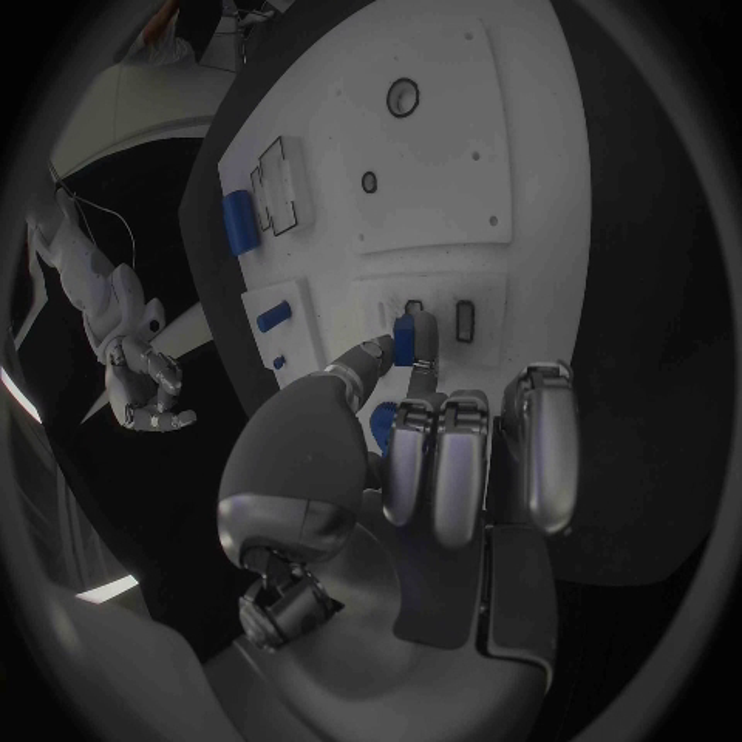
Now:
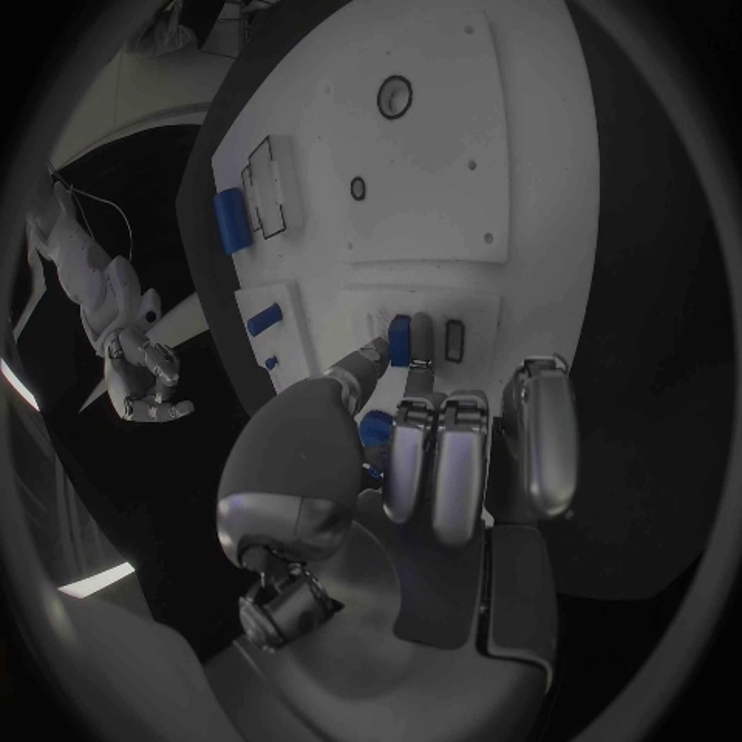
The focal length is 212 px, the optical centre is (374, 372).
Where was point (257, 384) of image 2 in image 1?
[261, 386]
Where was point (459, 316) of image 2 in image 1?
[469, 296]
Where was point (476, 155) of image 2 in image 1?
[479, 147]
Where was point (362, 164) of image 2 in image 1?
[373, 159]
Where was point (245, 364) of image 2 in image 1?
[249, 369]
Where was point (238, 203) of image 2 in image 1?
[246, 204]
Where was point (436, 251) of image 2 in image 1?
[445, 236]
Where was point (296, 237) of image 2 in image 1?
[305, 234]
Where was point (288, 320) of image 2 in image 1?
[297, 316]
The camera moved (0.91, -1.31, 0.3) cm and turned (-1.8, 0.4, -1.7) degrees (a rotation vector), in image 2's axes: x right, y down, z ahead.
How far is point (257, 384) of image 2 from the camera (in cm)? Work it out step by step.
Match in image 1: (261, 386)
Lens distortion: too large to triangulate
Depth by eye ≈ 43.3 cm
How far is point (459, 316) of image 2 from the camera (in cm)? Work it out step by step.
Match in image 1: (469, 296)
Lens distortion: too large to triangulate
Depth by eye ≈ 11.8 cm
